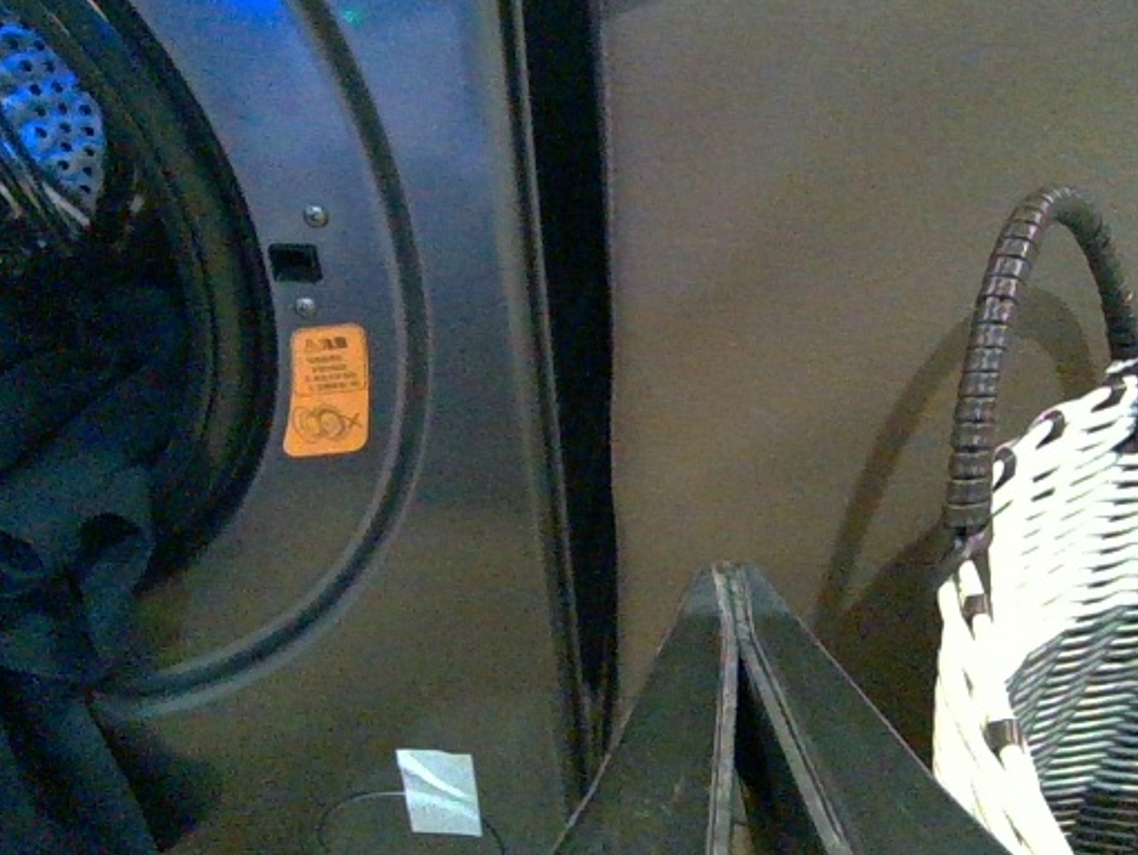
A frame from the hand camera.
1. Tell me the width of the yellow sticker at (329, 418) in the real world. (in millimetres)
33
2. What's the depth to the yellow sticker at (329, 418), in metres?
0.375
